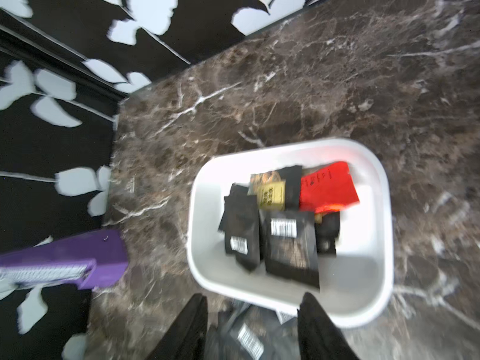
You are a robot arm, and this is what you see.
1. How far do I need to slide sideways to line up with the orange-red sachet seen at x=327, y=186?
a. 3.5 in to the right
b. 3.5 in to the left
a
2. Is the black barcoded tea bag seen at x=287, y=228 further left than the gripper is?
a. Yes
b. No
b
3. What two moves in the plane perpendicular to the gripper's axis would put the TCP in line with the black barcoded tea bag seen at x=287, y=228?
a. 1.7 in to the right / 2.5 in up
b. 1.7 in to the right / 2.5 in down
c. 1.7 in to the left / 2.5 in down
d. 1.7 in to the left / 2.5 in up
b
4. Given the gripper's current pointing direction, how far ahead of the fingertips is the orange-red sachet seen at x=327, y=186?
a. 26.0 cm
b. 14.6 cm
b
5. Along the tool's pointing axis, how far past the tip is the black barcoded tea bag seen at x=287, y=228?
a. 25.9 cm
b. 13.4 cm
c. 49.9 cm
b
